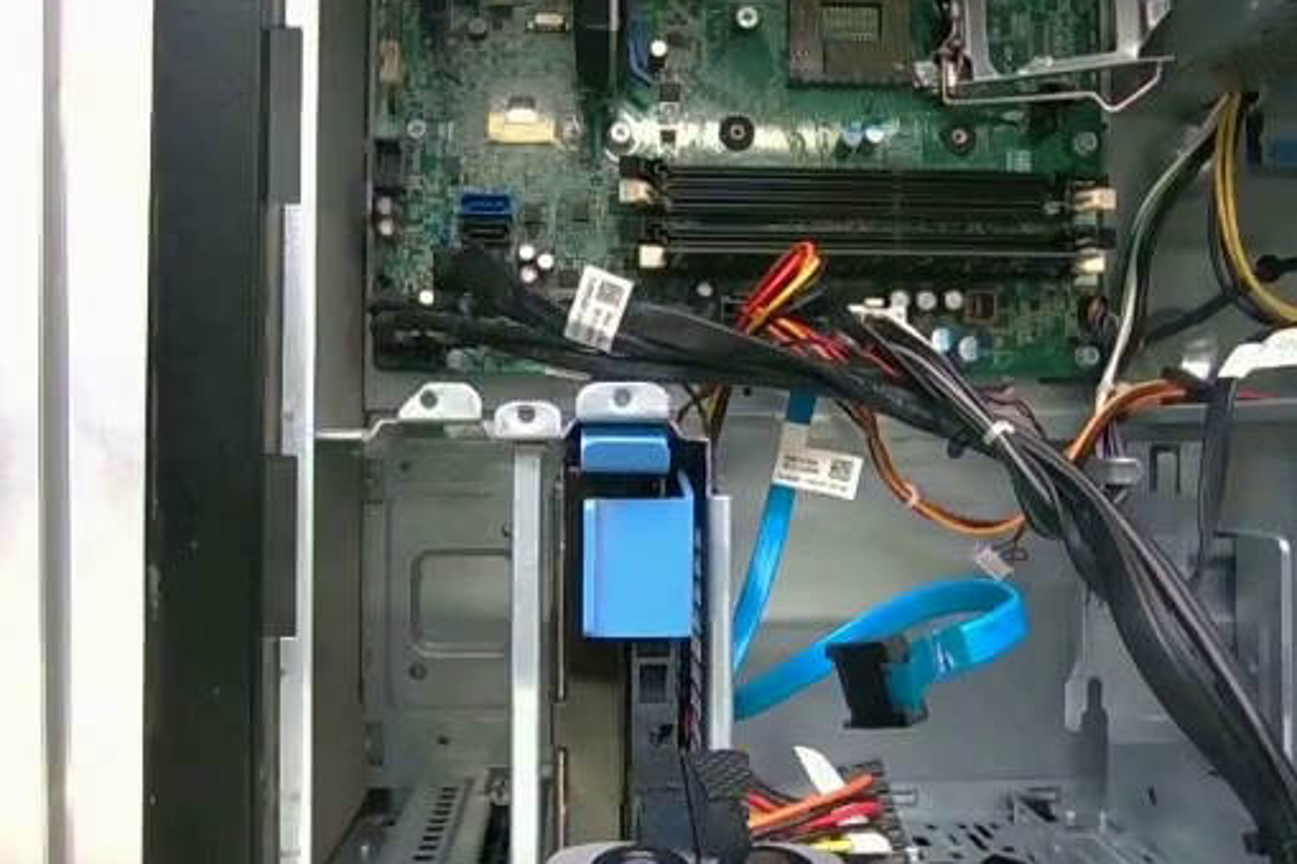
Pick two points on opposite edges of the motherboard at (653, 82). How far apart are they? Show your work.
True span ~ 23.1 cm
Opposite edges: (375, 82), (1081, 82)
Span in pixels = 1081 - 375 = 706 px
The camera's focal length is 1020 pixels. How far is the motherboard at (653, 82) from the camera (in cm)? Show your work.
Depth = focal length * true span / span in pixels = 1020 * 23.1 / 706 = 33.4 cm
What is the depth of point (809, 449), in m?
0.292
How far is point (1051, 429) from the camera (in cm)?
34.2
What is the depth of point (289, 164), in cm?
17.8
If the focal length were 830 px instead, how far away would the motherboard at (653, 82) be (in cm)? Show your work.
Depth = focal length * true span / span in pixels = 830 * 23.1 / 706 = 27.2 cm
